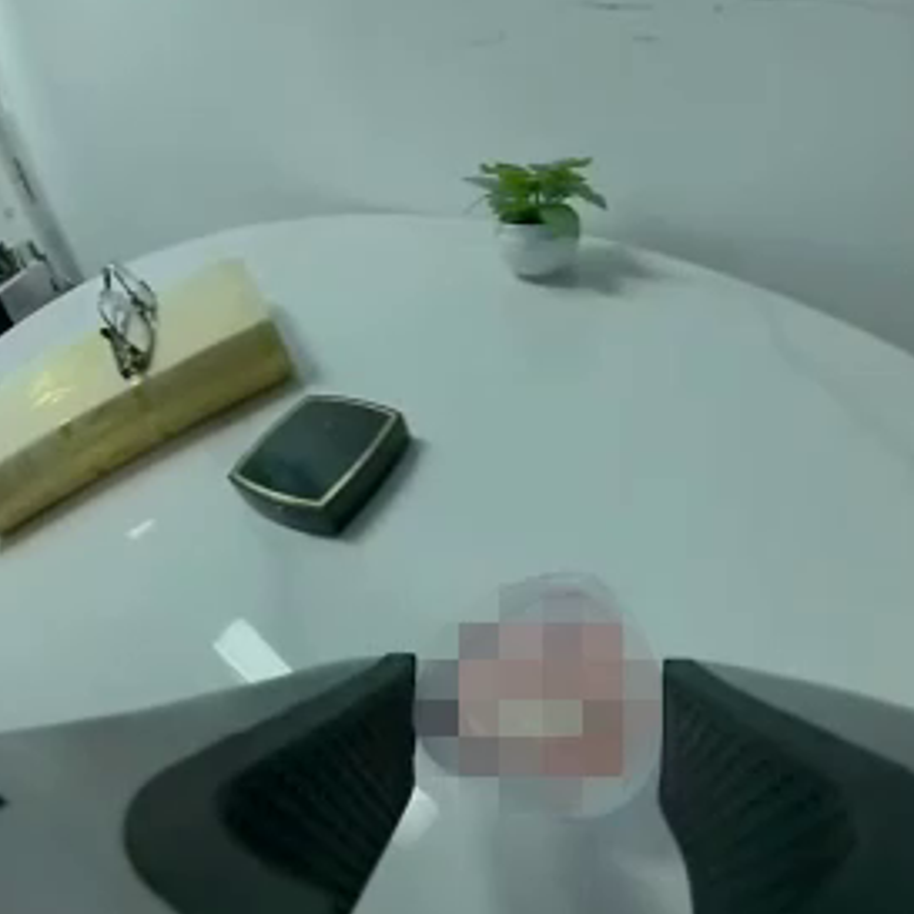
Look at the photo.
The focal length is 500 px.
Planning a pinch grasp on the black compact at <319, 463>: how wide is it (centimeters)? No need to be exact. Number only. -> 7
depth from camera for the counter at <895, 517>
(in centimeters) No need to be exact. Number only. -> 17
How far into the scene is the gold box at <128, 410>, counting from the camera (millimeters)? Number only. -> 249
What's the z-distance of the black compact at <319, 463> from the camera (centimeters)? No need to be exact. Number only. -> 21
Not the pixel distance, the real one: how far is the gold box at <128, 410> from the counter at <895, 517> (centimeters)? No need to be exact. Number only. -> 39
